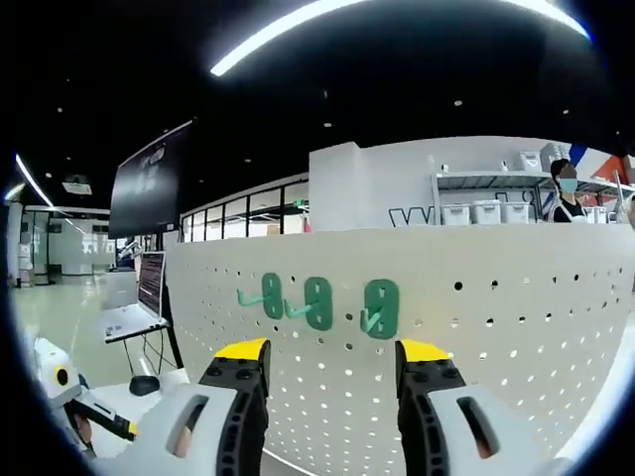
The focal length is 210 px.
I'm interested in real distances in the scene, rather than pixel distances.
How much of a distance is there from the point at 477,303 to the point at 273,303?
0.17 m

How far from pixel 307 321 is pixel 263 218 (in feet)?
13.70

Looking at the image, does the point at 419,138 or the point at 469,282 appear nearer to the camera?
the point at 469,282

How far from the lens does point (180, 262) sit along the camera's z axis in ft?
1.01

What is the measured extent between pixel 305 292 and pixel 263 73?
2462 millimetres

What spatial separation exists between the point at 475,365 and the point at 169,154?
2.685 feet

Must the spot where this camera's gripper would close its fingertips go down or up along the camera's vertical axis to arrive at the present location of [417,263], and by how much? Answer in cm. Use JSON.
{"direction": "up", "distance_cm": 4.2}

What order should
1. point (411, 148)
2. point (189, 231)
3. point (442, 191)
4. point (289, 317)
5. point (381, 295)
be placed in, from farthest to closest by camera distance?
1. point (189, 231)
2. point (411, 148)
3. point (442, 191)
4. point (289, 317)
5. point (381, 295)

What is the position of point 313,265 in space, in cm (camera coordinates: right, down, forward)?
(-1.3, 1.7, 16.7)

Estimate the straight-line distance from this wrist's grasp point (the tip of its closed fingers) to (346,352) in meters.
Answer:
0.04

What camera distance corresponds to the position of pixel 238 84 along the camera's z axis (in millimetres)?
1708

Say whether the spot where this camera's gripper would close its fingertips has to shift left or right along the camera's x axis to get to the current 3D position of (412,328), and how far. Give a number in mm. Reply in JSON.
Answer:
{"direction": "right", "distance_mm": 46}

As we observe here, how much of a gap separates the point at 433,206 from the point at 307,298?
99.42 inches

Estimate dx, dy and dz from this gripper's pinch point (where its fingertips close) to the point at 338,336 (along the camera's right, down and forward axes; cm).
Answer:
(-0.4, 1.9, 2.8)

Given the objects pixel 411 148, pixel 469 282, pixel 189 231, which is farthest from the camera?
pixel 189 231

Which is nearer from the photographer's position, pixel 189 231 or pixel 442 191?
pixel 442 191

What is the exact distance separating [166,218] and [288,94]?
2277 millimetres

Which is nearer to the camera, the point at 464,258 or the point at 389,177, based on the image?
the point at 464,258

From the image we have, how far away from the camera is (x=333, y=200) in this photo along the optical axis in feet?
9.11

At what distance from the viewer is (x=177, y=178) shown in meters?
0.47

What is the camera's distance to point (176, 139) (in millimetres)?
482

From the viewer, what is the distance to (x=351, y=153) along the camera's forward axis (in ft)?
8.86

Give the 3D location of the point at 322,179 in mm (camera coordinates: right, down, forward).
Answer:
(-90, -895, 2858)

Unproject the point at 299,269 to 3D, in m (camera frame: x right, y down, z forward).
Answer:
(-0.025, 0.022, 0.174)

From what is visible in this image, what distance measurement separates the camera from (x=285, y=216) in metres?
3.82

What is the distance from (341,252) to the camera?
156mm

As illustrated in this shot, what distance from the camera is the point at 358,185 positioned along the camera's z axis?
2663 mm
